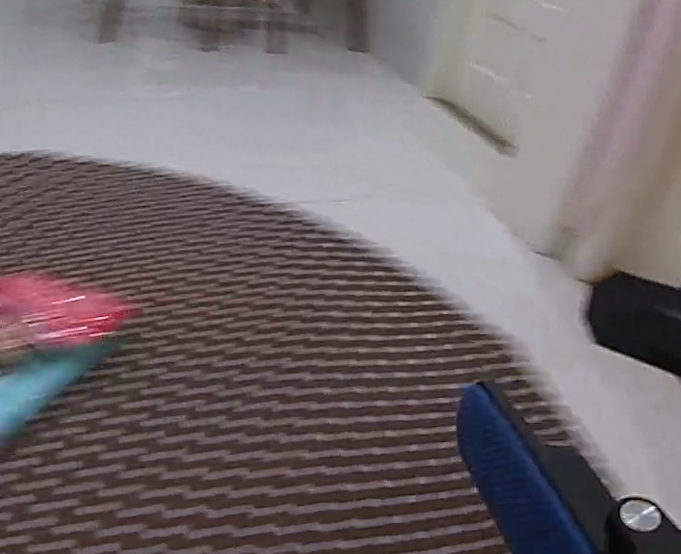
What's the distance to pixel (x=657, y=108) from the camera position? Roughly is fine.
=> 1.6 m
Of pixel (x=440, y=473) and pixel (x=356, y=168), is the latter farther from the camera? (yes/no)
=> yes
Which is nearest the camera out of pixel (x=78, y=415) and pixel (x=470, y=81)?
=> pixel (x=78, y=415)
Is the camera more than 0.1 m away from pixel (x=249, y=287)? (yes/no)
=> yes
